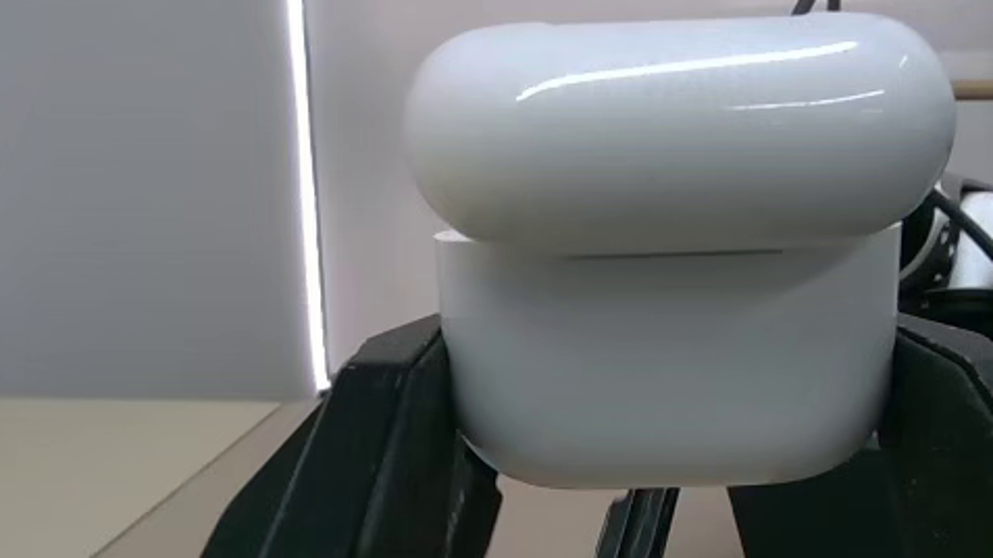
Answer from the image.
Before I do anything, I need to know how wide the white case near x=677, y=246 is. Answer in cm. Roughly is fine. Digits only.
5
